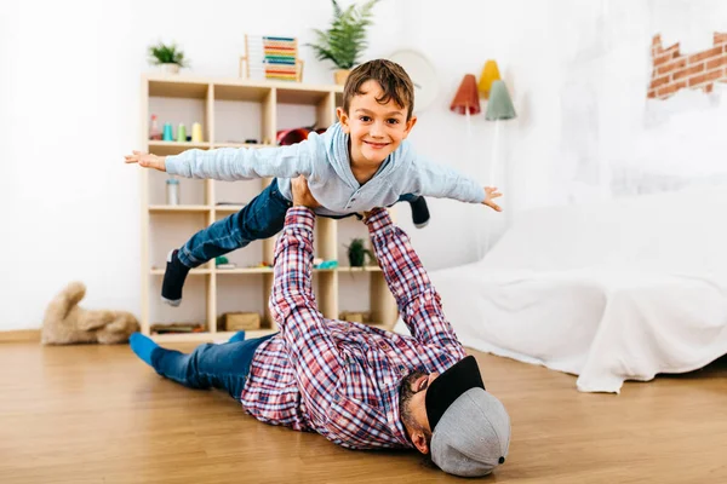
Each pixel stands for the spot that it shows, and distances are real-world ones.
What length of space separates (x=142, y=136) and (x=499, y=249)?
2.22m

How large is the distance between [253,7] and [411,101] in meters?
2.95

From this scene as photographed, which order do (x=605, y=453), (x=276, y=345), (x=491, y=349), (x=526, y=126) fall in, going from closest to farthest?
1. (x=605, y=453)
2. (x=276, y=345)
3. (x=491, y=349)
4. (x=526, y=126)

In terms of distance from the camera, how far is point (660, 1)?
3.59m

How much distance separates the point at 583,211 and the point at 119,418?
8.93 ft

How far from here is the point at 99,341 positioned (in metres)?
3.87

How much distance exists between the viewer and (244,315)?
4117 millimetres

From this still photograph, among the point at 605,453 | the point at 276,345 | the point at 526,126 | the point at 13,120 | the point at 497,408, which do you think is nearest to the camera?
the point at 497,408

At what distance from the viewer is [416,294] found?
200 cm

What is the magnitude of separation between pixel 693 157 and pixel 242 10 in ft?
9.17

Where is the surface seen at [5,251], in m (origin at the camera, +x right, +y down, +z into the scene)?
(-2.07, 0.05, 4.03)

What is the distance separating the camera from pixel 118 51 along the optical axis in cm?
421

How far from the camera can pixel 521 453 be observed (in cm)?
171

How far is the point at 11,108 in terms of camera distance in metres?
4.04

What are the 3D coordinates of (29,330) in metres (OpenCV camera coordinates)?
(-1.93, 0.51, 4.03)

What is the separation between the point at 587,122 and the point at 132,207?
110 inches

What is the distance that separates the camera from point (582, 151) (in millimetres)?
4219

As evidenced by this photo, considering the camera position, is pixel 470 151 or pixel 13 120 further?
pixel 470 151

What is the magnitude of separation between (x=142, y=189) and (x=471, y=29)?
8.41 feet

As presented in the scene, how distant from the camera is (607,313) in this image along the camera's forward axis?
260cm

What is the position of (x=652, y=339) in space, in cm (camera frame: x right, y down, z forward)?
(110, 37, 266)

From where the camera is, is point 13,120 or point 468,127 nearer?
point 13,120

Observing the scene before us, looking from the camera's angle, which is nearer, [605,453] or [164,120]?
[605,453]
